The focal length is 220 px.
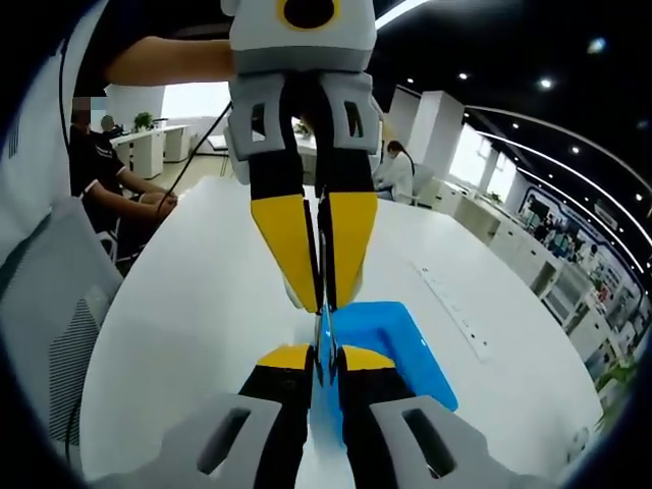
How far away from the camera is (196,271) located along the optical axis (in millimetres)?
292

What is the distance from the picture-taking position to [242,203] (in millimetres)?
533

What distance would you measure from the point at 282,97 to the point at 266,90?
10 millimetres

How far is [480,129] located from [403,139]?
230.9 centimetres

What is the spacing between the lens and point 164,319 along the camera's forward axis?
0.205 meters

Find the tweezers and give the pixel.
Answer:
(326, 315)

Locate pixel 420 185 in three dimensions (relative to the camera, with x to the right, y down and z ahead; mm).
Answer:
(1005, -690, 2124)

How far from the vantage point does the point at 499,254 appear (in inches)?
74.33

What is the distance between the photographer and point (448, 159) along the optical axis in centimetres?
363.3

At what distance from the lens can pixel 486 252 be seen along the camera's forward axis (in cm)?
74.9

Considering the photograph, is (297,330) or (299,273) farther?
(297,330)

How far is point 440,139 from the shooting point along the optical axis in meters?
3.355

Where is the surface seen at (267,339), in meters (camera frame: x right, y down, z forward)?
(-0.073, 0.110, 0.237)

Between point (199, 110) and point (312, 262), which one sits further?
point (199, 110)

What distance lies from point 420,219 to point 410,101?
4431 millimetres

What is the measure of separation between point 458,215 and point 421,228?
2.519 m

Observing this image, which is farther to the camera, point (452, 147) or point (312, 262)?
point (452, 147)

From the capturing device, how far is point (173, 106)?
2.811 meters
